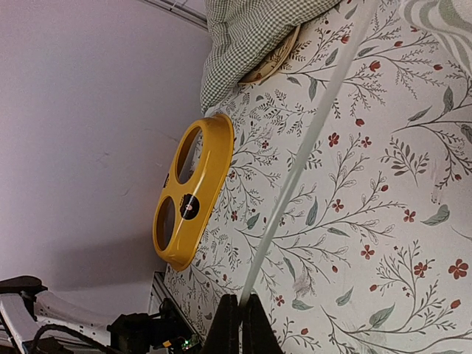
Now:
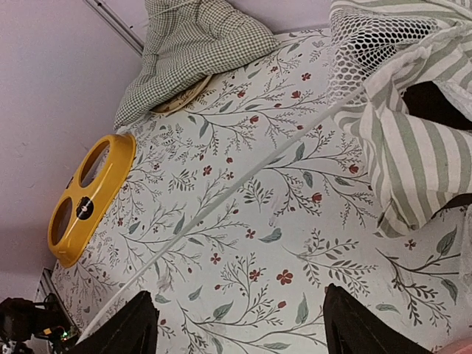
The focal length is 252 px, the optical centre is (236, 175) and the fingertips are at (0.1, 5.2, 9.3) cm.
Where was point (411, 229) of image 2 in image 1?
out of view
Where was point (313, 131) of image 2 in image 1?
[455, 70]
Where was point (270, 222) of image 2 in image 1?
[432, 197]
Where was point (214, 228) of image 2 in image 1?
[361, 213]
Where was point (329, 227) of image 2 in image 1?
out of view
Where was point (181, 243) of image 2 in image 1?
[318, 236]
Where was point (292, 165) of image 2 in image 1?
[444, 118]
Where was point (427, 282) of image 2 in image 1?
out of view
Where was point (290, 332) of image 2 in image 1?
[464, 338]
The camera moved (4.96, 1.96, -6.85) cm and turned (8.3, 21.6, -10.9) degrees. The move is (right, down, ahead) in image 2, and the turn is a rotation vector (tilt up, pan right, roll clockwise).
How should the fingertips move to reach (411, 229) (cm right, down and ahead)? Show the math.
Same point in image 1: out of view, so can't triangulate
Depth ≈ 16.4 cm
Right of the camera ≈ 13.9 cm
Down from the camera ≈ 4.3 cm
Offset = (right, down, depth) - fingertips = (13.9, 4.3, 16.4) - (0.1, 5.2, 9.3) = (13.8, -0.9, 7.1) cm
Between the fingers? no
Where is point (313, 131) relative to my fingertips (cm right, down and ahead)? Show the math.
Same point in image 1: (455, 70)
Lens distortion: too large to triangulate
Depth ≈ 31.2 cm
Right of the camera ≈ 9.8 cm
Down from the camera ≈ -5.7 cm
Offset = (right, down, depth) - fingertips = (9.8, -5.7, 31.2) - (0.1, 5.2, 9.3) = (9.7, -10.9, 21.9) cm
Between the fingers? no
